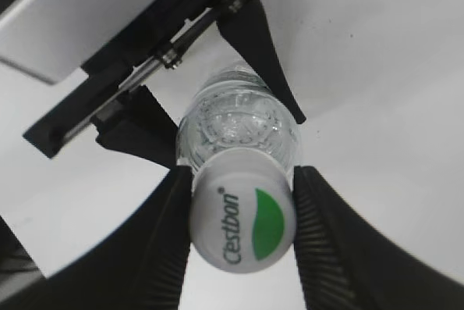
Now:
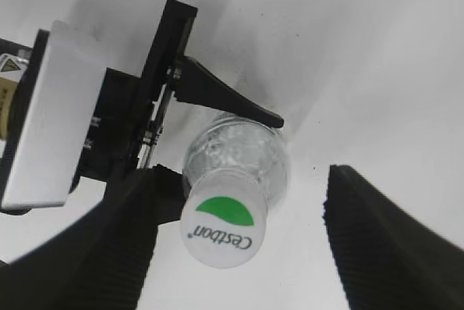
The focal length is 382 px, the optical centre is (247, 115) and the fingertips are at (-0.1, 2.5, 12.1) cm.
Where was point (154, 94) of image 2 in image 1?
[195, 13]
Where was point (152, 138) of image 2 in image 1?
[173, 61]
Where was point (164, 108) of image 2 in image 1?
[196, 33]
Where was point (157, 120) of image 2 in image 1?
[181, 41]
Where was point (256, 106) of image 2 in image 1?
[287, 88]
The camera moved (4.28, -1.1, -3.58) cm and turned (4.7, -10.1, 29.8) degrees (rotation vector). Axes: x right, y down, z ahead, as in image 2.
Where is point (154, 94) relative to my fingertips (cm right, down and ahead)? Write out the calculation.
In image 1: (195, 13)
Lens distortion: small
With the camera's turn undone = (195, 13) rotated by (-4.7, 10.1, -29.8) degrees = (226, 67)
Shift in x = 226 - 154 = 72 px
Pixels from centre = 226 - 247 = -21 px
Depth = (focal length × move right - pixels from centre × move ahead) / shift = (382 × 4.28 - (-21) × (-3.58)) / 72 = (1634.96 - 75.18) / 72 = 1559.78 / 72 = 21.7 cm
Right of the camera = (x - centre x) × depth / focal length = (154 - 247) × 21.7 / 382 = -5.3 cm
Down from the camera = (y - centre y) × depth / focal length = (94 - 115) × 21.7 / 382 = -1.2 cm
From the fingertips = (right, down, depth) - fingertips = (-5.3, -1.2, 21.7) - (-0.1, 2.5, 12.1) = (-5.2, -3.7, 9.6) cm
Would closing now pinch that exact spot? no
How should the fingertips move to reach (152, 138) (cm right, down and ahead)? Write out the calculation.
In image 1: (173, 61)
Lens distortion: small
With the camera's turn undone = (173, 61) rotated by (-4.7, 10.1, -29.8) degrees = (230, 118)
Shift in x = 230 - 152 = 78 px
Pixels from centre = 230 - 247 = -17 px
Depth = (focal length × move right - pixels from centre × move ahead) / shift = (382 × 4.28 - (-17) × (-3.58)) / 78 = (1634.96 - 60.86) / 78 = 1574.1 / 78 = 20.2 cm
Right of the camera = (x - centre x) × depth / focal length = (152 - 247) × 20.2 / 382 = -5.0 cm
Down from the camera = (y - centre y) × depth / focal length = (138 - 115) × 20.2 / 382 = 1.2 cm
From the fingertips = (right, down, depth) - fingertips = (-5.0, 1.2, 20.2) - (-0.1, 2.5, 12.1) = (-4.9, -1.3, 8.1) cm
Would closing now pinch that exact spot? no
